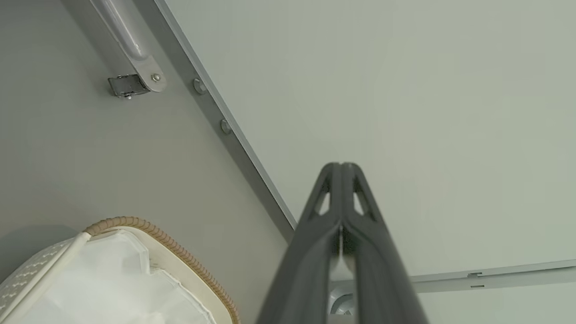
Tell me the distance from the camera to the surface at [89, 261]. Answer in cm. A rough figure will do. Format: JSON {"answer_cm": 41}
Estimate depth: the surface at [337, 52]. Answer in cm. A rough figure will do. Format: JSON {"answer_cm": 57}
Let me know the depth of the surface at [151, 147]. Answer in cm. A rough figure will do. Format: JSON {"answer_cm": 63}
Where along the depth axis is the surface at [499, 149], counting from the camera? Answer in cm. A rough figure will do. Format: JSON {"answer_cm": 58}
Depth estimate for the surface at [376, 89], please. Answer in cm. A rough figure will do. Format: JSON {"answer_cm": 59}
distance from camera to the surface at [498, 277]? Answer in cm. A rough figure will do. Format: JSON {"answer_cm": 77}
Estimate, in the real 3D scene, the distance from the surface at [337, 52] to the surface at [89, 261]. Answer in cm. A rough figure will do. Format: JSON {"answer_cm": 47}
